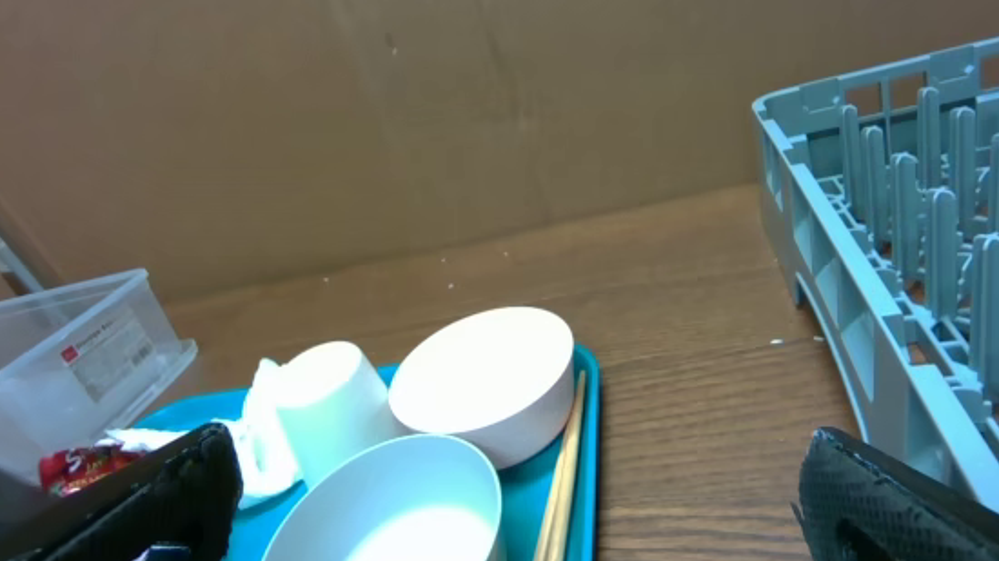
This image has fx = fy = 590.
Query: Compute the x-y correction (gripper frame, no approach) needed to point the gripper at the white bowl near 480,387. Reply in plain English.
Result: Go 0.024 m left and 0.155 m down.
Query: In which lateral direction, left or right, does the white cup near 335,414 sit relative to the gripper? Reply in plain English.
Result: Hmm, left.
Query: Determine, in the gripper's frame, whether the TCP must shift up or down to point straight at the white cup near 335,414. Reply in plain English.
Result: Move the gripper down.
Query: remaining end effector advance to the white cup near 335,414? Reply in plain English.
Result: 0.187 m.
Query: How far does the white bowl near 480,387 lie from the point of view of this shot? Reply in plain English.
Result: Looks like 0.352 m.
